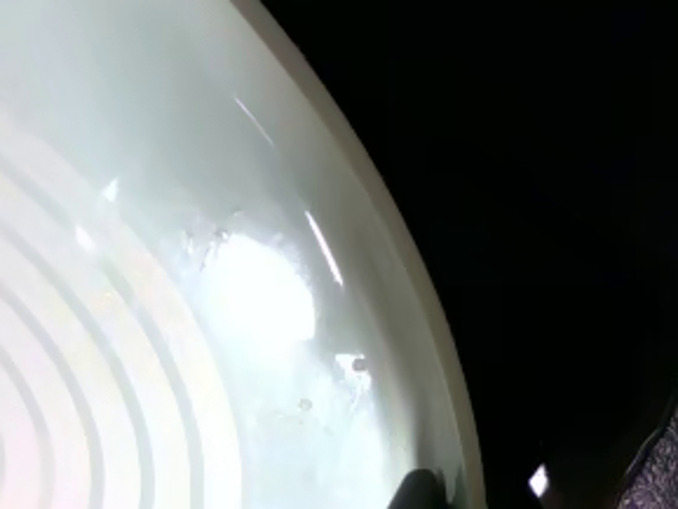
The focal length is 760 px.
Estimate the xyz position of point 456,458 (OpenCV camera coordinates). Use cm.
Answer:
(1.4, 2.4, 8.9)

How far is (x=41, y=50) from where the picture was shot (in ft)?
0.281

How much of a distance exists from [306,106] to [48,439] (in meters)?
0.060

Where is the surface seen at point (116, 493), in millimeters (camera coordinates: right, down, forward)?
(-30, 33, 110)

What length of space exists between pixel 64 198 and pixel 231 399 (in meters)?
0.031

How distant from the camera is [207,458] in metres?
0.104

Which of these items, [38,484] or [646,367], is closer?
[646,367]

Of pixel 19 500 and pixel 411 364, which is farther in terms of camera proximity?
pixel 19 500

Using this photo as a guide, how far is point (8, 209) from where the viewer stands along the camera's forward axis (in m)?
0.095

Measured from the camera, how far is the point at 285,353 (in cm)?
9.4

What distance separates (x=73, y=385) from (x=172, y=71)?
0.044m

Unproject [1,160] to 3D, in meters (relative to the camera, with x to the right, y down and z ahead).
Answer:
(-0.038, -0.011, 0.093)

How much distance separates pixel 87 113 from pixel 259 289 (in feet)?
0.087

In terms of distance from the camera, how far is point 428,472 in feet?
0.285

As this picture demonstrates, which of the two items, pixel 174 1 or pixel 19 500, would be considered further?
pixel 19 500

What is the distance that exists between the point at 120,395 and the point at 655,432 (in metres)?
0.068

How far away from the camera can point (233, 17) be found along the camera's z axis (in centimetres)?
8.0

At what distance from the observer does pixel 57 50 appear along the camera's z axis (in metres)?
0.085

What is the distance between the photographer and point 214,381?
9.9 centimetres

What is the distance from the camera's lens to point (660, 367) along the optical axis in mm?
85
